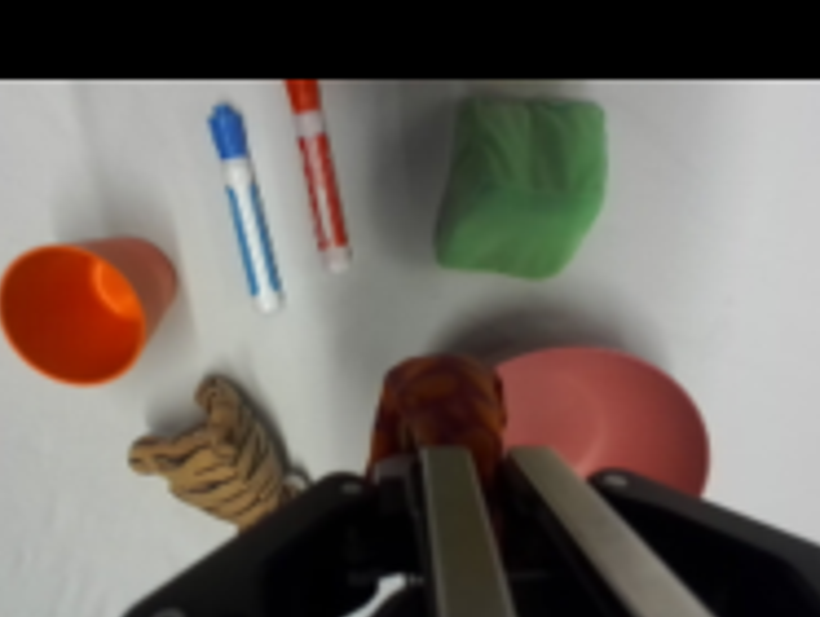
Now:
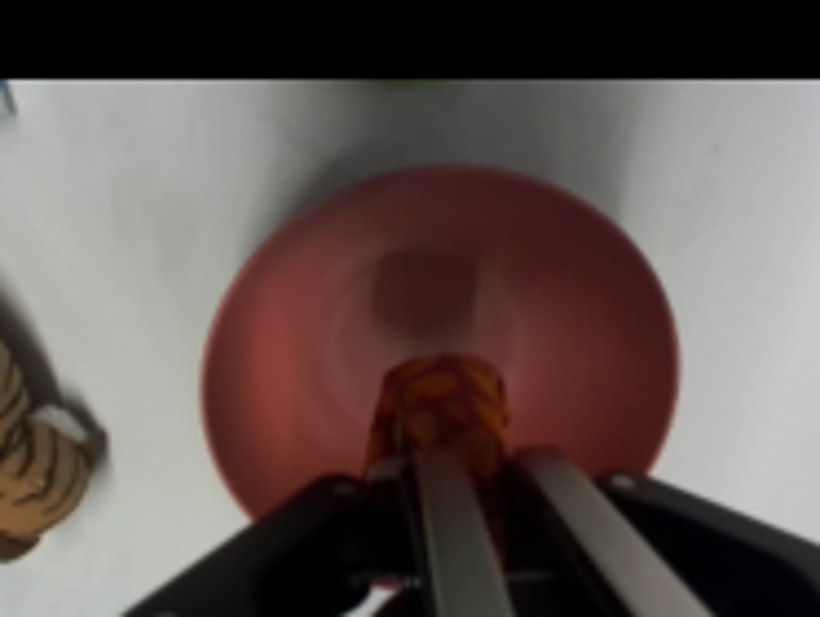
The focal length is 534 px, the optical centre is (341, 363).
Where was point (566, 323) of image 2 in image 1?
[632, 416]
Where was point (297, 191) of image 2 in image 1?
[454, 338]
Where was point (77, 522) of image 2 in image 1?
hidden
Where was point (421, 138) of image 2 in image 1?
[533, 305]
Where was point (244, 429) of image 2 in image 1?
hidden
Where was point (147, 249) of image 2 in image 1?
[356, 374]
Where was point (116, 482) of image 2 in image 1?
hidden
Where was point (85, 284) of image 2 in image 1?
[314, 396]
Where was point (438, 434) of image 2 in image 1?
on the gripper
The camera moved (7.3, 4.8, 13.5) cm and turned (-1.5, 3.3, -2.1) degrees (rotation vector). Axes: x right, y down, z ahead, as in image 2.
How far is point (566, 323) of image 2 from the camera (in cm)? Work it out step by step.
Same point in image 1: (632, 416)
Lens distortion: small
Corrected for the turn = (632, 416) rotated by (1.5, -3.3, 2.1) degrees = (591, 410)
Shift in y = 410 − 323 = 87 px
Pixels from centre = 410 − 363 = 47 px
Depth = (focal length × move down − pixels from centre × move ahead) / shift = (534 × 4.8 − 47 × 13.5) / 87 = (2563.2 − 634.5) / 87 = 1928.7 / 87 = 22.2 cm
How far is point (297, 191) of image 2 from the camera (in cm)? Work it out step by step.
Same point in image 1: (454, 338)
Lens distortion: small
Corrected for the turn = (454, 338) rotated by (1.5, -3.3, 2.1) degrees = (423, 328)
Shift in y = 328 − 191 = 137 px
Pixels from centre = 328 − 363 = -35 px
Depth = (focal length × move down − pixels from centre × move ahead) / shift = (534 × 4.8 − (-35) × 13.5) / 137 = (2563.2 − (-472.5)) / 137 = 3035.7 / 137 = 22.2 cm
